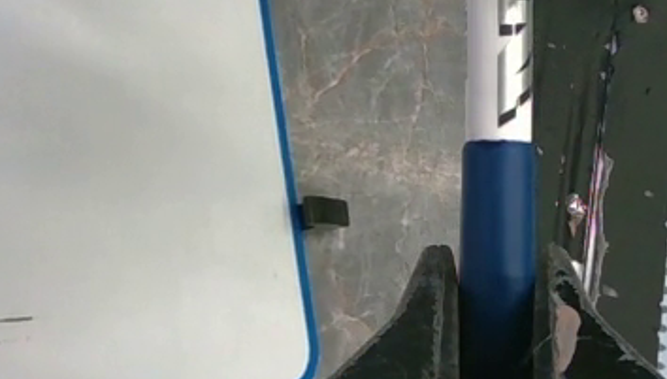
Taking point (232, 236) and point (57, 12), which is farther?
point (232, 236)

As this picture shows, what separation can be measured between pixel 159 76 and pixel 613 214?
0.850 feet

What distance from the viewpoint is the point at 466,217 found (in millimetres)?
118

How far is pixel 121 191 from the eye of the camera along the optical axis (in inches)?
12.01

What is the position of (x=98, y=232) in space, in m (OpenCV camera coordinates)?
(-0.076, 0.014, 0.294)

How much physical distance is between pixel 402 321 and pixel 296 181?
28.9 cm

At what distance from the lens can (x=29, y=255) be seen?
0.897 feet

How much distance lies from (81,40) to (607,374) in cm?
26.0

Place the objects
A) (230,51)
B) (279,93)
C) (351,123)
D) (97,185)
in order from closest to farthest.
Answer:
(97,185) → (230,51) → (279,93) → (351,123)

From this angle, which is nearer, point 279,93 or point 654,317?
point 279,93

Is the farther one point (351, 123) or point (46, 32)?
point (351, 123)

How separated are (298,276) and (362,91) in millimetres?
105

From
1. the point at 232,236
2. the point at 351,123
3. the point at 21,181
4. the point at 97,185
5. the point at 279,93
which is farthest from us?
the point at 351,123

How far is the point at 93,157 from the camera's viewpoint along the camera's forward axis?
299 mm

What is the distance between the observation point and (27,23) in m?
0.290

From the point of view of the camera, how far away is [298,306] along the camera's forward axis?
0.381m

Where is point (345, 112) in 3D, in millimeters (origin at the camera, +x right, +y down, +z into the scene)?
(8, -40, 426)

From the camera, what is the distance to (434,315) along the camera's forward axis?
0.351 ft

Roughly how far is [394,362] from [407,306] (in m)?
0.016

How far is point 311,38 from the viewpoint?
427 mm

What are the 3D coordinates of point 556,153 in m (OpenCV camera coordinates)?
(0.126, -0.020, 0.447)

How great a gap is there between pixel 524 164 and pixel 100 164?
0.213 m

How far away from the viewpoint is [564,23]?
45.8 cm
